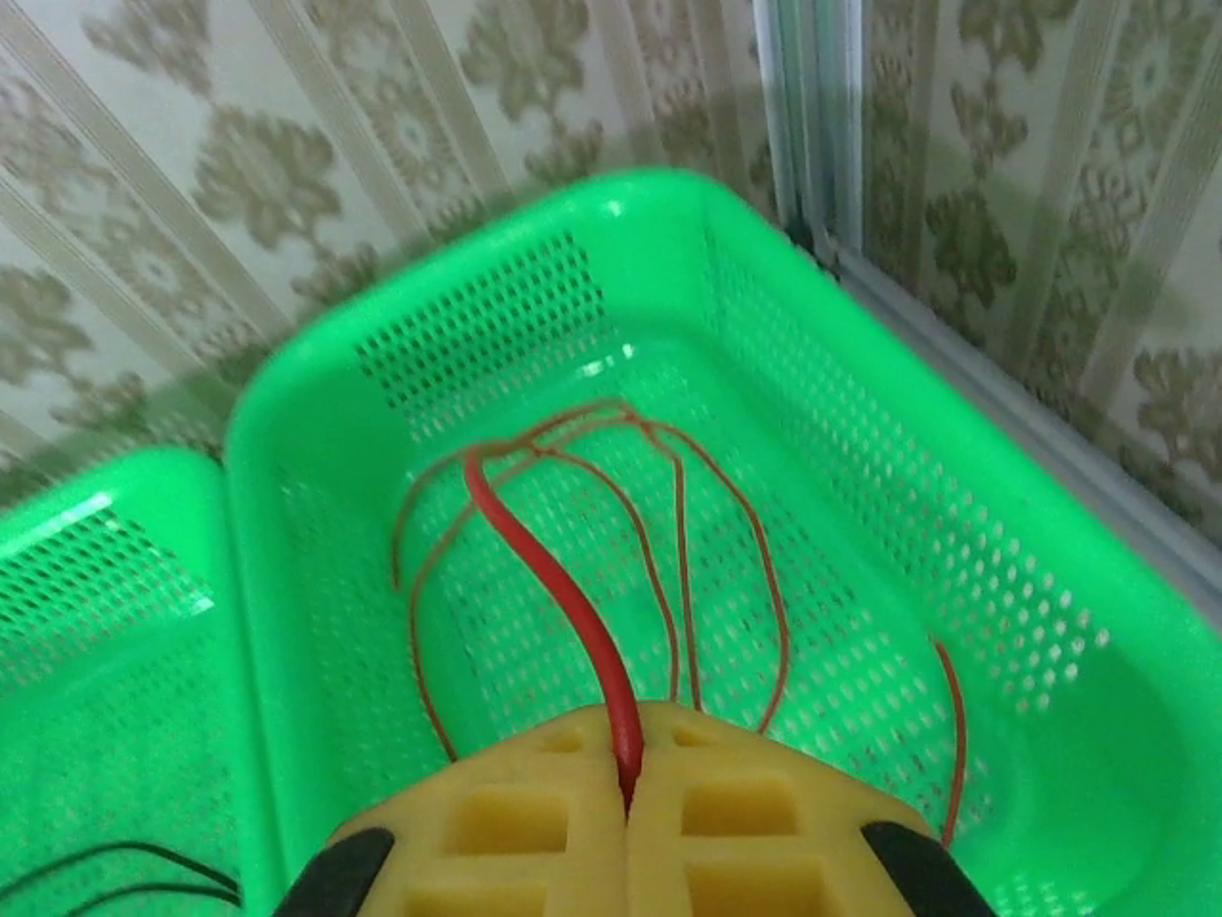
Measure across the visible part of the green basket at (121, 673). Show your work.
Physical size ~ 18.2 cm
Opposite edges: (136, 453), (136, 839)
Size in pixels = 839 - 453 = 386 px
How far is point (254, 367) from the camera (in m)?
0.42
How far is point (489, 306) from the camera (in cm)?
40.0
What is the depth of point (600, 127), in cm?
40.9
